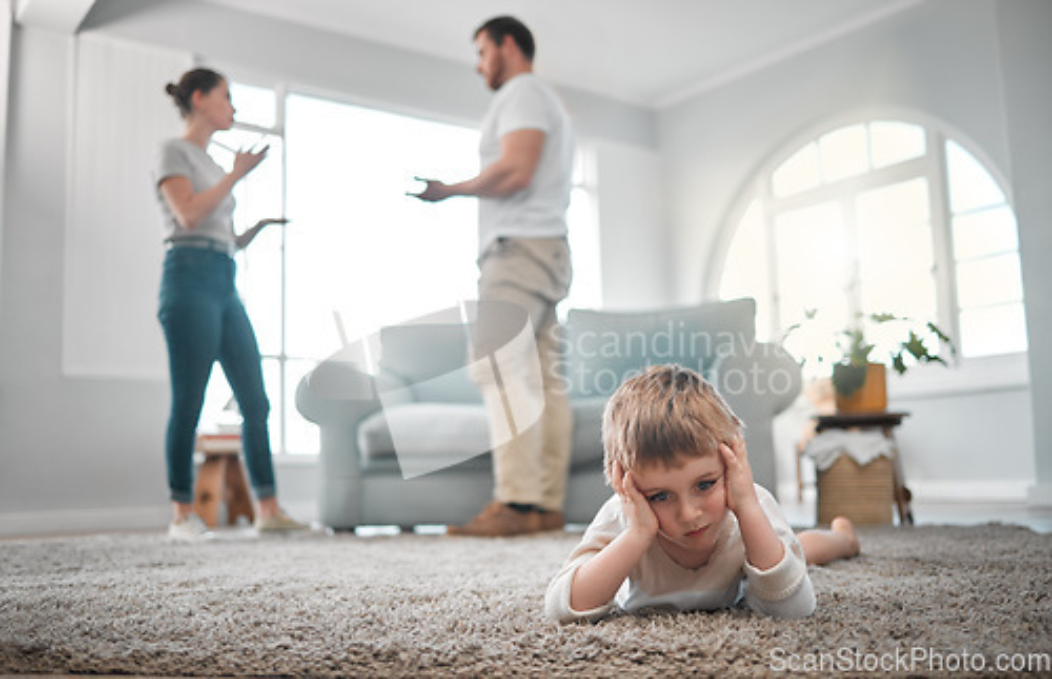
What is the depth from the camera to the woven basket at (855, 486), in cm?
292.6
